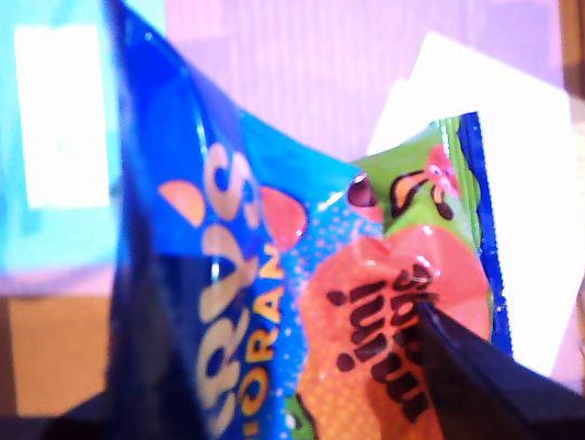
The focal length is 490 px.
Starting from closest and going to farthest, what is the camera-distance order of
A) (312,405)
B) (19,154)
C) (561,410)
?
(561,410) < (312,405) < (19,154)

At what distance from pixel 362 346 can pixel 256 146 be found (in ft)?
0.156

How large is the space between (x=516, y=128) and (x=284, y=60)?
0.079 meters

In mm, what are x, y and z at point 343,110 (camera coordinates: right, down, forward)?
(16, -34, 152)

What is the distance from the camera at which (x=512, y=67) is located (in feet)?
0.523

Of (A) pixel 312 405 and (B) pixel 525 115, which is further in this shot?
(B) pixel 525 115

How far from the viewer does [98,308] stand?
0.466ft

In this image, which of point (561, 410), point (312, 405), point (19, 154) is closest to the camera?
point (561, 410)

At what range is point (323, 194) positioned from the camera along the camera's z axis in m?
0.107

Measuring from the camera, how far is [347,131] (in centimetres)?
15.2

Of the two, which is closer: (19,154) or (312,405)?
(312,405)

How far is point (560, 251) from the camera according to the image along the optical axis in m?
0.163

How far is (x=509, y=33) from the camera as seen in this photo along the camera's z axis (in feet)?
0.521

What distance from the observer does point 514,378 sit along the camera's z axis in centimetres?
8.9

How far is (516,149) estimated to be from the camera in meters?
0.160

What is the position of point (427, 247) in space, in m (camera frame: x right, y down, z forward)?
(0.030, 0.006, 0.109)

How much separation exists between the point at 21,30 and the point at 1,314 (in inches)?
3.05

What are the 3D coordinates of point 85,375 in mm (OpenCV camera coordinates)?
(-58, 43, 142)

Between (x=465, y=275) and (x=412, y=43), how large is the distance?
0.082m

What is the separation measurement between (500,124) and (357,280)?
0.088 m

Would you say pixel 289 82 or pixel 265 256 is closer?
pixel 265 256

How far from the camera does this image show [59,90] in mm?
139

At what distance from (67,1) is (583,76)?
0.162 meters
